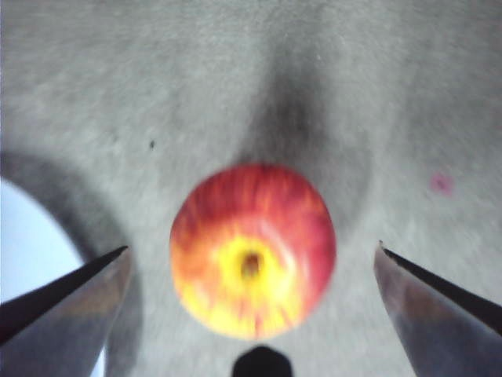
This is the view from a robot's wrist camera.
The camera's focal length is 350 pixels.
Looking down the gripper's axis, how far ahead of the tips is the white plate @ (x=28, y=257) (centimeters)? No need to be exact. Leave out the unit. 9
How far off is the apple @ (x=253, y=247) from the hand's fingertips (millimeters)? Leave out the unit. 7
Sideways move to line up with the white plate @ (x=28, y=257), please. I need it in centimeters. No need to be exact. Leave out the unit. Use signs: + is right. -15
